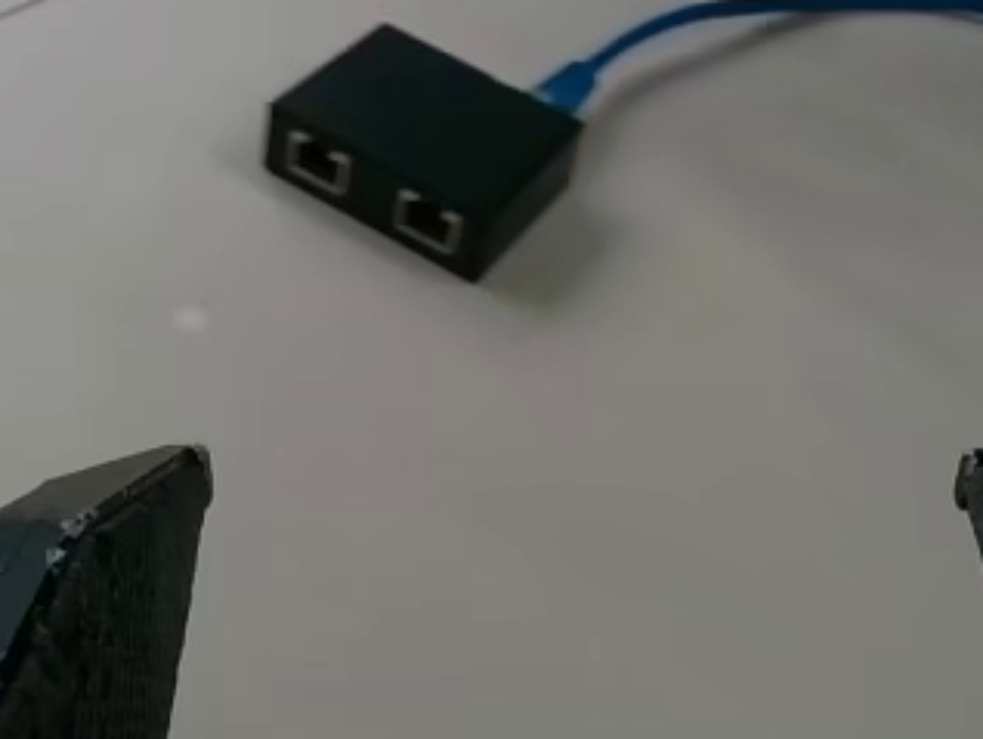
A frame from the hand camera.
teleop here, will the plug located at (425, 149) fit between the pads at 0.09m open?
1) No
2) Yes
2
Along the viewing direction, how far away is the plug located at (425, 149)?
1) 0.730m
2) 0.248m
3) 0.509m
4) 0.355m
2
